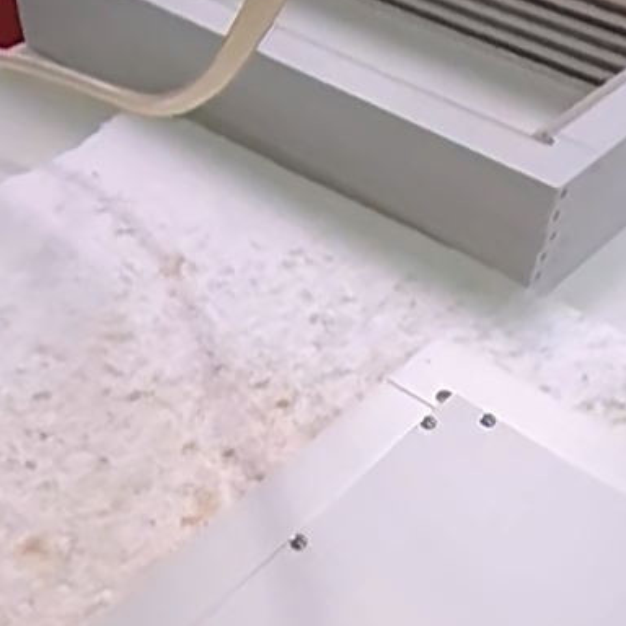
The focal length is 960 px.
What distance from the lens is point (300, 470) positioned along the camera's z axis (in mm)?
381

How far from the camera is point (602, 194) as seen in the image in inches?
19.37

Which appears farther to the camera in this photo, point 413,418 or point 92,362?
point 92,362

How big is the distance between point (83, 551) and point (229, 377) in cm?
10.8

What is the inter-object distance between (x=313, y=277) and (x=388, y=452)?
133 millimetres

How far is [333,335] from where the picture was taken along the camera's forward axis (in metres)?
0.459

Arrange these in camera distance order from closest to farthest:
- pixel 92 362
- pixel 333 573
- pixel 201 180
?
1. pixel 333 573
2. pixel 92 362
3. pixel 201 180

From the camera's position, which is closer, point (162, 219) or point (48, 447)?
point (48, 447)

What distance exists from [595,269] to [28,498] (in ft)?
1.042

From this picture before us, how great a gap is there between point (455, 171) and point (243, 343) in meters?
0.138

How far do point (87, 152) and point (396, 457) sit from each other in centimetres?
29.1

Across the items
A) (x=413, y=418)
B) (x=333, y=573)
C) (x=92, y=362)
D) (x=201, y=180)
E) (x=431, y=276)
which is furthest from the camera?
(x=201, y=180)

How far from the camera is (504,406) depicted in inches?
16.20

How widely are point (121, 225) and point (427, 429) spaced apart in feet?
0.718

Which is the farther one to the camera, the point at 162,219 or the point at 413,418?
the point at 162,219

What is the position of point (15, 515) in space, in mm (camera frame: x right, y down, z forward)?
(-118, 80, 378)

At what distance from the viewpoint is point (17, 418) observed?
418 mm

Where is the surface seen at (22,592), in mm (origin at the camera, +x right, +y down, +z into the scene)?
(-108, 103, 350)

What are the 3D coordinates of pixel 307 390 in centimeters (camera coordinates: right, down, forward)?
(-0.3, 3.5, 43.1)

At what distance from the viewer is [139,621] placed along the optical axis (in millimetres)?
330

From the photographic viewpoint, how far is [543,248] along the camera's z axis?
0.480m

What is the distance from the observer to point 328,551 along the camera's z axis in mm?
349

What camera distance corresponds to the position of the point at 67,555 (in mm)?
362
